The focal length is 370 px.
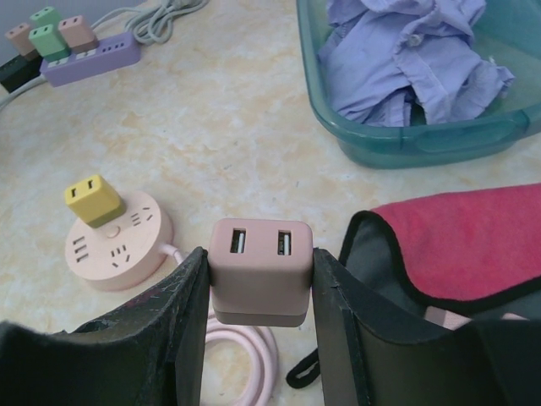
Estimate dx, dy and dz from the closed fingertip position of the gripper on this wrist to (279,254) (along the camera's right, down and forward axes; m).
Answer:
(0.005, -0.002, -0.012)

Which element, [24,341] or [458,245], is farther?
[458,245]

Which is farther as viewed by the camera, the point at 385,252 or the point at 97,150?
the point at 97,150

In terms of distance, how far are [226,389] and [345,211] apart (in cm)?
20.0

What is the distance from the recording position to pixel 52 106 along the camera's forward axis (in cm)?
58.9

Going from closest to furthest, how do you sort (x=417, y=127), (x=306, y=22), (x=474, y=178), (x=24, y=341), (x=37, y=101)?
1. (x=24, y=341)
2. (x=417, y=127)
3. (x=474, y=178)
4. (x=306, y=22)
5. (x=37, y=101)

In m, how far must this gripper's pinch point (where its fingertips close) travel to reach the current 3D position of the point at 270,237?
0.012

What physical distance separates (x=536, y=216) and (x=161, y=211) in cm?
36.0

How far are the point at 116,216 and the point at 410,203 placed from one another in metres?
0.300

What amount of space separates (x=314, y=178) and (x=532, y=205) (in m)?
0.208

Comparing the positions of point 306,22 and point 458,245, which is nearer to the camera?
point 458,245

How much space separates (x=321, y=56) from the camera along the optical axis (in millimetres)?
463

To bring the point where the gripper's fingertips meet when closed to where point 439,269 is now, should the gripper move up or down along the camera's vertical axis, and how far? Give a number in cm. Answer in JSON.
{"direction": "down", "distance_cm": 3.6}

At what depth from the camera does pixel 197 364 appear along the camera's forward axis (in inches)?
4.46

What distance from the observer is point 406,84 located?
38.1 cm

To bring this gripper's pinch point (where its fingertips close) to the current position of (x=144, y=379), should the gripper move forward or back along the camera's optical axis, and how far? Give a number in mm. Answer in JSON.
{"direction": "back", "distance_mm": 84}

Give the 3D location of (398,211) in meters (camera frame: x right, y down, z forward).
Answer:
(0.117, 0.007, 0.330)

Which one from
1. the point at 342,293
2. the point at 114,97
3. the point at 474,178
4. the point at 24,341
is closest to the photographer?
the point at 24,341

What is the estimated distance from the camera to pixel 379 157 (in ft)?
1.231

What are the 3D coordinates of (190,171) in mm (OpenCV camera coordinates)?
(-98, -39, 451)

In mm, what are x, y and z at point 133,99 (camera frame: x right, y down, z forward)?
(-207, -157, 558)

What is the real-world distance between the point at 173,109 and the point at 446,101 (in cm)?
35.6

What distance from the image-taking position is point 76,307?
376 millimetres

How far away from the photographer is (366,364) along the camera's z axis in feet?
0.236

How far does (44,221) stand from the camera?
17.82 inches

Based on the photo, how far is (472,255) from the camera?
0.313 m

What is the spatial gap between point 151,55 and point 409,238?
0.523 m
